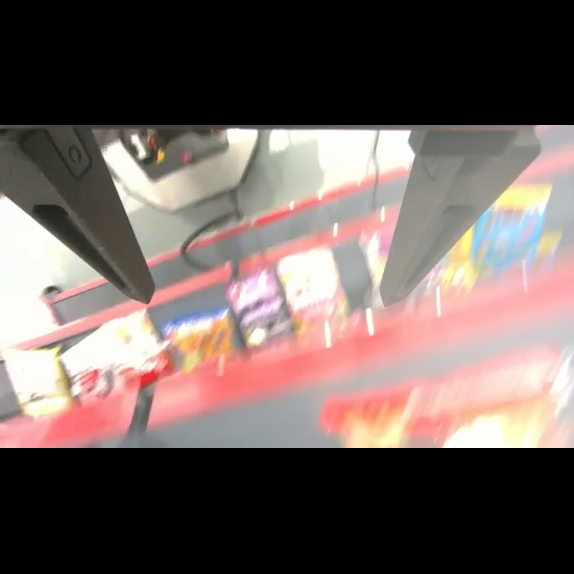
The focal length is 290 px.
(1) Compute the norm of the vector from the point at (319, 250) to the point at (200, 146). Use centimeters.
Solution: Around 52.5 cm.
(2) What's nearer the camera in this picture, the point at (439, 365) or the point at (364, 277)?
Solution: The point at (439, 365).
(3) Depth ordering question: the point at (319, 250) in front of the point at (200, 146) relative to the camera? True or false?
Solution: True.
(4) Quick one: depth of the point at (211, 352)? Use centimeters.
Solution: Around 67.5 cm.
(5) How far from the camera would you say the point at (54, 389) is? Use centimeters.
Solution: Around 74.8 cm.
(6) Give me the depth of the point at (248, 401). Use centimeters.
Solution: Around 25.0 cm.
